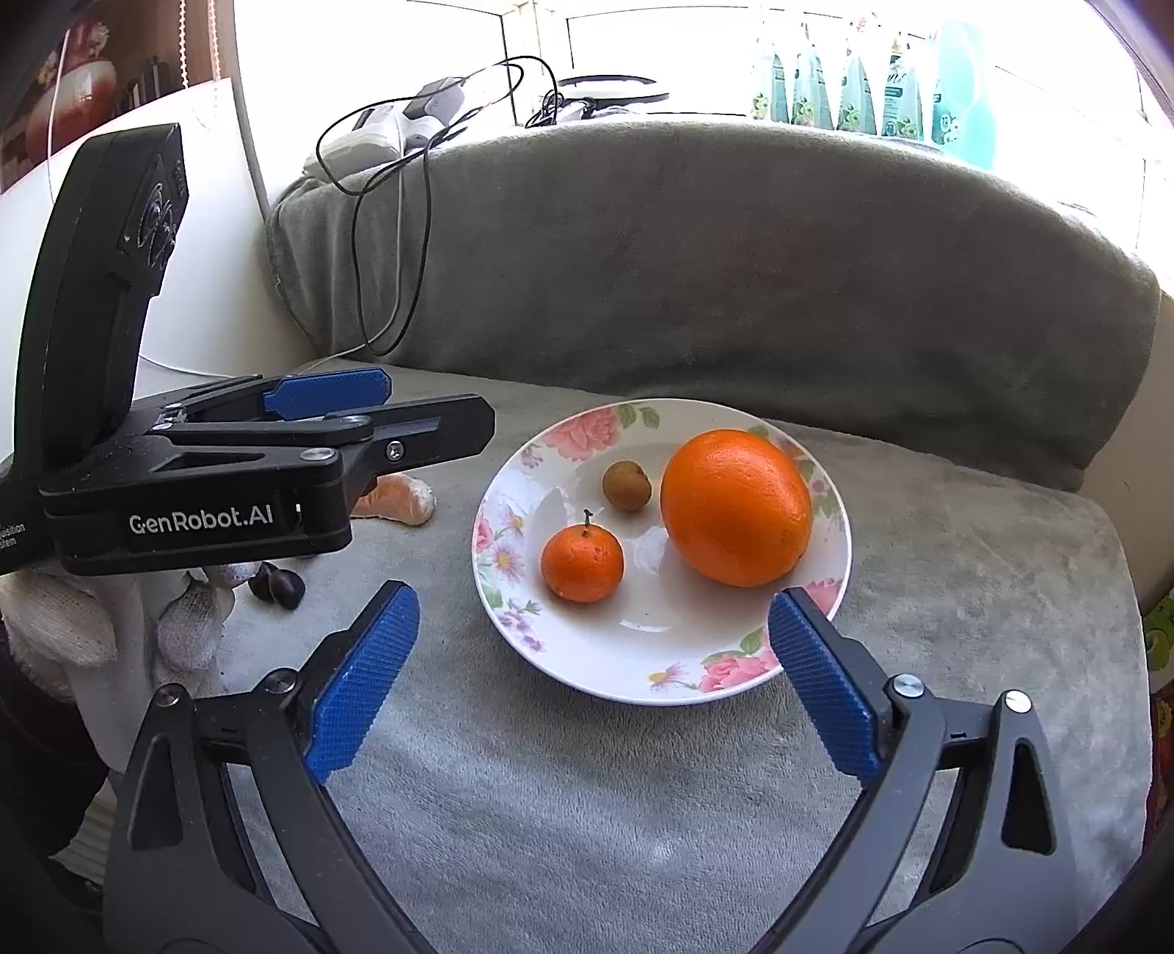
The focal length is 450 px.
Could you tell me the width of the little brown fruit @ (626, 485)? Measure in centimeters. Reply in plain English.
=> A grasp on the little brown fruit @ (626, 485) requires a jaw opening of about 2.8 centimeters.
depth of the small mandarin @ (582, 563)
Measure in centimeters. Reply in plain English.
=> The distance between the lens and the small mandarin @ (582, 563) is 18.9 centimeters.
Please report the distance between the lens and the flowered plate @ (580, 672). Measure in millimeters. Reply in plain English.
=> The flowered plate @ (580, 672) sits 158 millimeters from the camera.
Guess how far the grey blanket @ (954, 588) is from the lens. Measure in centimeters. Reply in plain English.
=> The grey blanket @ (954, 588) has a depth from the camera of 17.8 centimeters.
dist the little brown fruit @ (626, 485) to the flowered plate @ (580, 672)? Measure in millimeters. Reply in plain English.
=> Taking depth into account, the little brown fruit @ (626, 485) and the flowered plate @ (580, 672) are 103 millimeters apart.
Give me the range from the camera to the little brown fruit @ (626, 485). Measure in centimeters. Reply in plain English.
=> The little brown fruit @ (626, 485) lies at roughly 23.3 centimeters from the camera.
